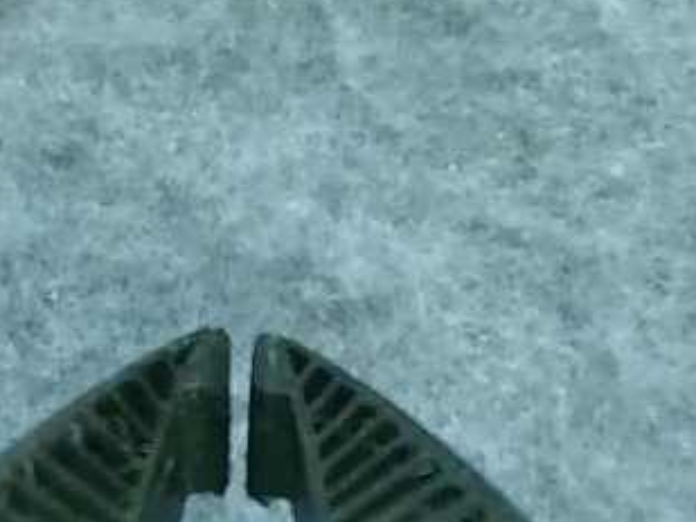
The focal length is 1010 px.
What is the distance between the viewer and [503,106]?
0.502 feet

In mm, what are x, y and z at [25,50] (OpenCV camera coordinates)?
(-50, -32, 152)

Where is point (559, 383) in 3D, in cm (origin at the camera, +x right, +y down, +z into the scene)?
(3.0, 1.7, 14.7)

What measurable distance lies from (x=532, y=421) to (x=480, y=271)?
22mm

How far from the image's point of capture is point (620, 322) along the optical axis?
0.15 metres

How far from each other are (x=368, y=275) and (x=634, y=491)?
0.05m

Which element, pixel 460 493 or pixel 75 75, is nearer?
pixel 460 493

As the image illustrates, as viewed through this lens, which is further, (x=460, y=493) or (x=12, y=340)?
(x=12, y=340)

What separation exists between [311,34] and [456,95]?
24 mm

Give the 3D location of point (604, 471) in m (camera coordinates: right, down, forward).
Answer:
(0.035, 0.029, 0.145)

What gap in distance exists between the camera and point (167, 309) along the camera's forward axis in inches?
5.76

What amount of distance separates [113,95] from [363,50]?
3.9cm

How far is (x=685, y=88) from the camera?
0.506ft

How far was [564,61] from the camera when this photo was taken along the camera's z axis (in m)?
0.15

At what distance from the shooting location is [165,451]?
104 mm

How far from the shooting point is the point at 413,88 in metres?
0.15

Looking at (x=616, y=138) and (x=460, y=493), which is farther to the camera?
(x=616, y=138)

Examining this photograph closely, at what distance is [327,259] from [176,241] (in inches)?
0.88

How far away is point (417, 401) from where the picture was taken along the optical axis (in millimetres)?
146

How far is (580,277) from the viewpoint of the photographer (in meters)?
0.15
